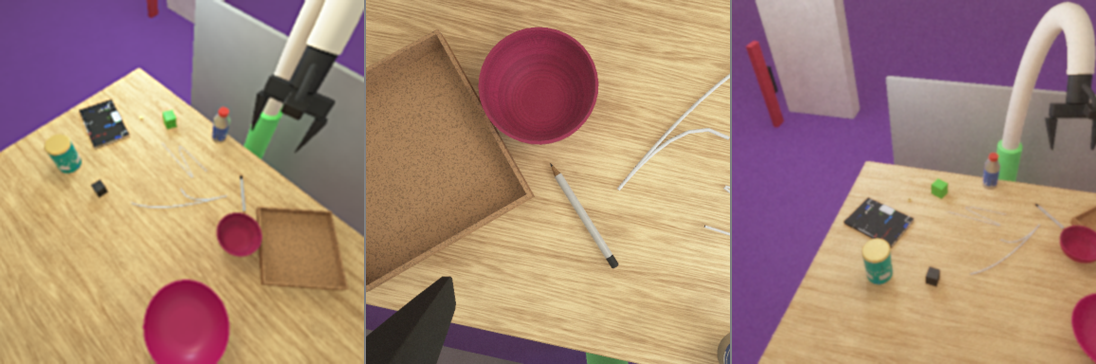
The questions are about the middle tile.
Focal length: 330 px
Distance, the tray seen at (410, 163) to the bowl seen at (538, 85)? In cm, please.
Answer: ~16.9 cm
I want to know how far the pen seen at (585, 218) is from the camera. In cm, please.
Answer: ~36.0 cm
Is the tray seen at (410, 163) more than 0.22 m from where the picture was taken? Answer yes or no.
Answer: Yes
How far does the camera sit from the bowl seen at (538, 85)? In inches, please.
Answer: ~15.0 in
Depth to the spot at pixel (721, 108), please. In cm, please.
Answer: ~37.0 cm
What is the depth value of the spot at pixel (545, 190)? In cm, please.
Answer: ~37.4 cm
